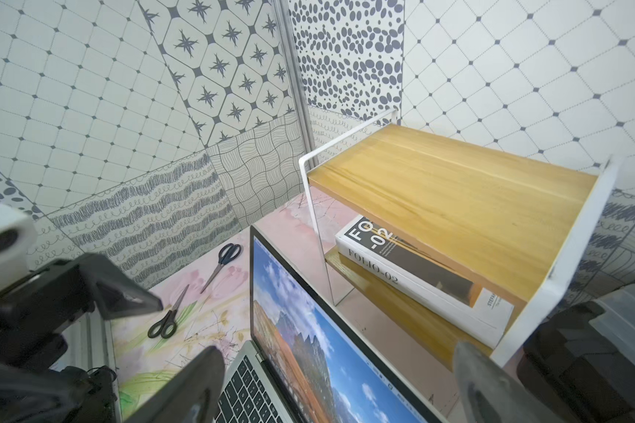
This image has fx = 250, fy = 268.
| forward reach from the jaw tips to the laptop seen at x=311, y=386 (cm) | 10.9 |
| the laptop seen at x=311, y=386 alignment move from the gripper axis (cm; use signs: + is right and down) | -3.0, 19.8 |
